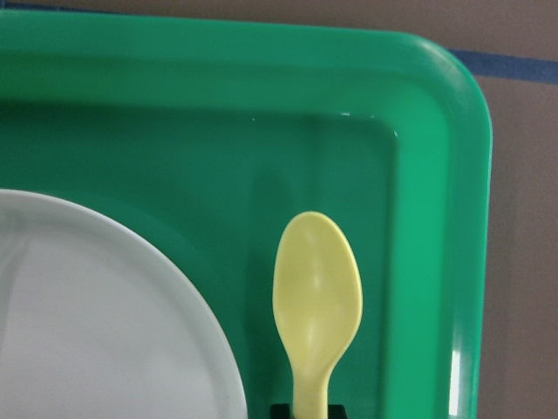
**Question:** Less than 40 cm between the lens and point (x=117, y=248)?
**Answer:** yes

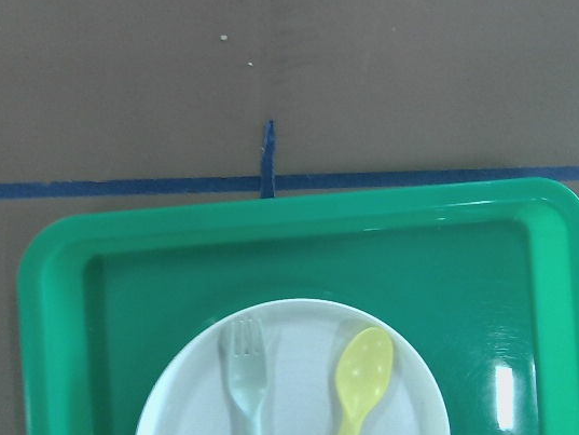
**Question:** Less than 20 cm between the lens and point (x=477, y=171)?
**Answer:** no

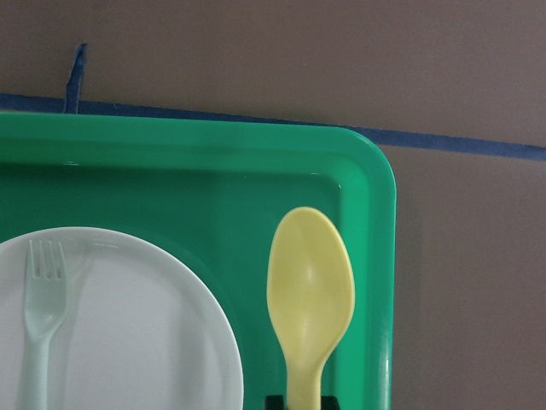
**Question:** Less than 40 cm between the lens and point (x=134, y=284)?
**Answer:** yes

